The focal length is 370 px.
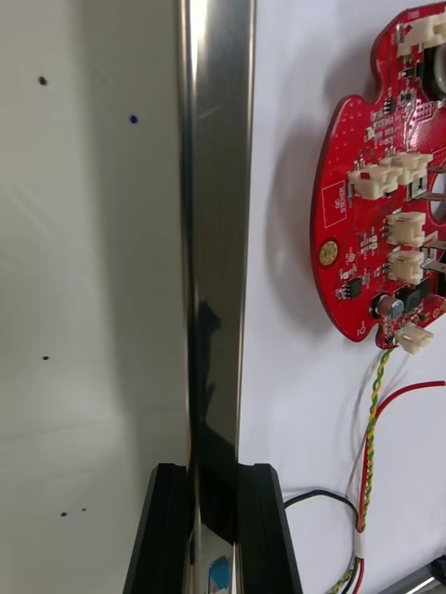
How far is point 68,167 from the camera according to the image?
0.095 meters

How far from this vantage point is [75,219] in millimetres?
101

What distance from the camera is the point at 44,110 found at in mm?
89

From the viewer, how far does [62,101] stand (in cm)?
9.0

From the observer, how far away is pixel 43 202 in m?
0.096

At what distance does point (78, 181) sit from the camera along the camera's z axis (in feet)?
0.321
